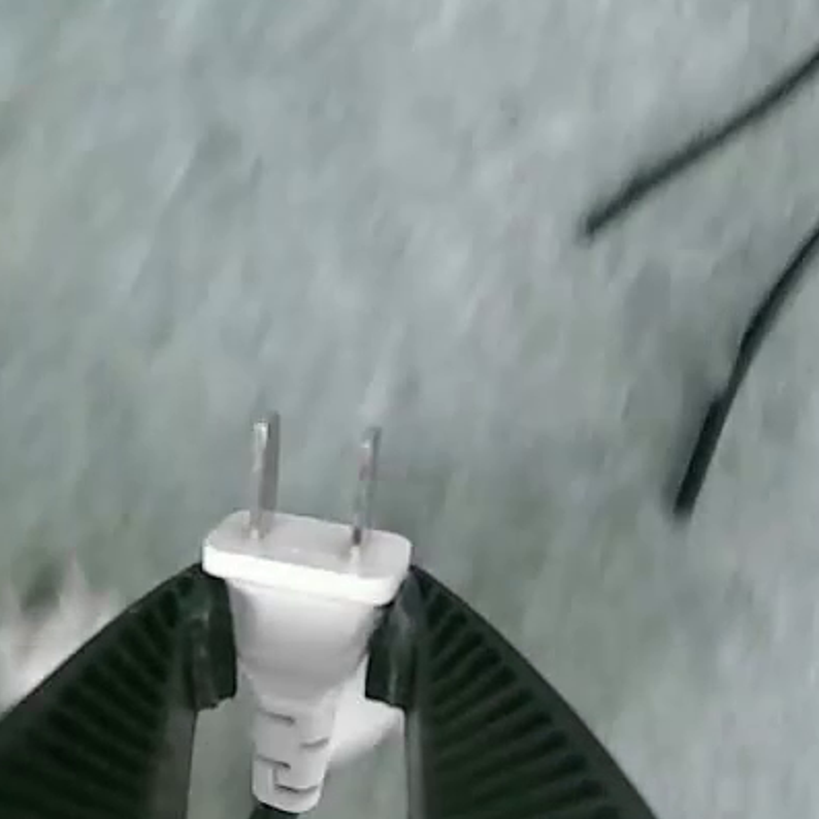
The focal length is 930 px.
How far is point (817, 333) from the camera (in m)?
0.209
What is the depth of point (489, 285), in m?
0.185
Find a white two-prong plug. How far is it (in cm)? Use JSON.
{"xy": [310, 582], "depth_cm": 11.5}
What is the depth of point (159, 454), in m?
0.182
